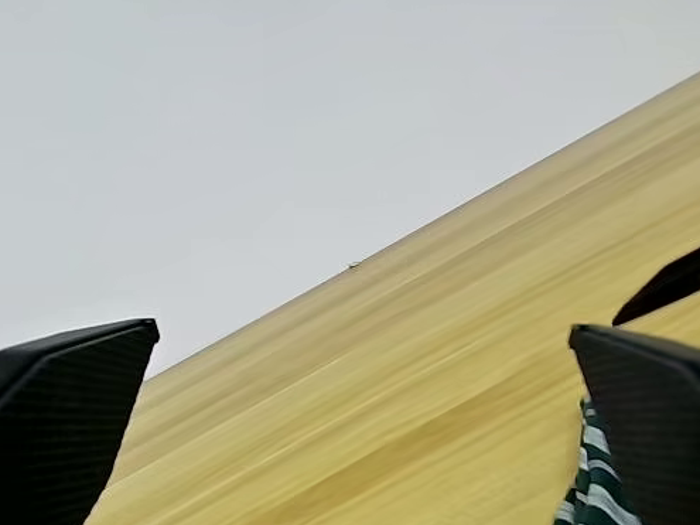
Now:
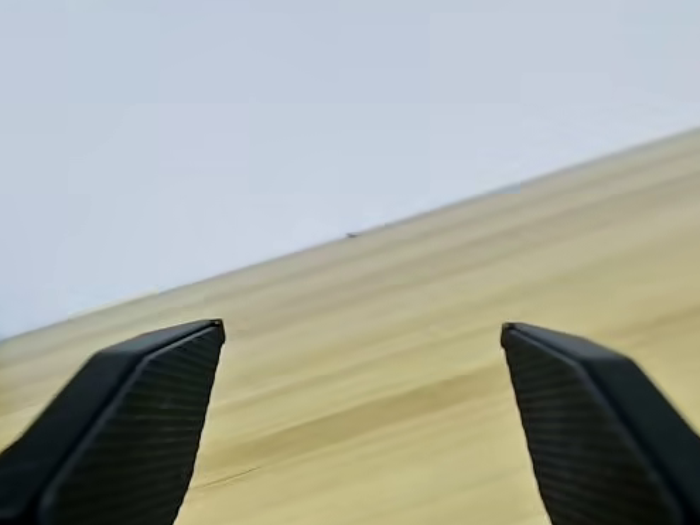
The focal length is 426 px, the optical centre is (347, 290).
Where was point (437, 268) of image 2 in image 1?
[437, 286]
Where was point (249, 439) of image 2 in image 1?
[278, 504]
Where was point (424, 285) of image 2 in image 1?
[426, 307]
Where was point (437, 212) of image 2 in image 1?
[432, 226]
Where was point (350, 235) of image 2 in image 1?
[352, 267]
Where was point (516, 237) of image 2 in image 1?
[509, 238]
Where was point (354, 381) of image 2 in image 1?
[369, 424]
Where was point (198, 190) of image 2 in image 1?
[199, 257]
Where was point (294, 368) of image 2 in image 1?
[313, 420]
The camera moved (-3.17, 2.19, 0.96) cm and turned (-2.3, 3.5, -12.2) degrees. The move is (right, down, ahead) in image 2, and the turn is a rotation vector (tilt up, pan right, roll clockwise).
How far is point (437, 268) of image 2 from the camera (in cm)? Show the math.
Same point in image 1: (437, 286)
Lens distortion: small
Corrected for the turn = (437, 286) rotated by (2.3, -3.5, 12.2) degrees = (411, 285)
Parallax in x = 411 − 437 = -26 px
Pixels from centre = 411 − 347 = 64 px
Depth = (focal length × move right − pixels from centre × move ahead) / parallax = (426 × (-3.17) − 64 × 0.96) / (-26) = (-1350.42 − 61.44) / (-26) = -1411.86 / (-26) = 54.3 cm
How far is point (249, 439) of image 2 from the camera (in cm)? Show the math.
Same point in image 1: (278, 504)
Lens distortion: small
Corrected for the turn = (278, 504) rotated by (2.3, -3.5, 12.2) degrees = (211, 464)
Parallax in x = 211 − 249 = -38 px
Pixels from centre = 211 − 347 = -136 px
Depth = (focal length × move right − pixels from centre × move ahead) / parallax = (426 × (-3.17) − (-136) × 0.96) / (-38) = (-1350.42 − (-130.56)) / (-38) = -1219.86 / (-38) = 32.1 cm
